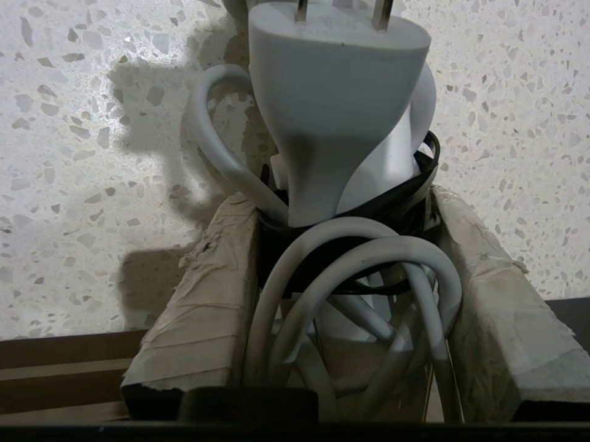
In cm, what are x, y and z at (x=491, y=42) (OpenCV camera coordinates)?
(6.8, -6.2, 13.4)

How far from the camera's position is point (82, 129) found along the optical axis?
0.371 feet

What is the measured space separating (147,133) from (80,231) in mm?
35

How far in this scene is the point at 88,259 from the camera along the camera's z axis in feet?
0.40

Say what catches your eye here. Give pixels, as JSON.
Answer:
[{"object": "black tie", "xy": [391, 202]}, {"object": "white plug", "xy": [335, 104]}]

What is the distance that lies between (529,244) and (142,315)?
5.90 inches

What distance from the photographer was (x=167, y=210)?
4.92 inches

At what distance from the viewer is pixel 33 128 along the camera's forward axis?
0.361 feet

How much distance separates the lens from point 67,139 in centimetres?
11.3

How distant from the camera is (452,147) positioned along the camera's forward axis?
141 millimetres

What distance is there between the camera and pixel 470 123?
14.0cm

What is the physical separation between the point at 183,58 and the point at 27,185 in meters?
0.06

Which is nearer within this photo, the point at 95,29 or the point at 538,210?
the point at 95,29

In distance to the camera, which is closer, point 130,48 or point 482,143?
point 130,48

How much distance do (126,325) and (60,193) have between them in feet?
0.15

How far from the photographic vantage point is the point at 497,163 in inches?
5.76

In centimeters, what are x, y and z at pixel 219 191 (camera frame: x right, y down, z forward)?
(-2.4, -0.9, 12.7)
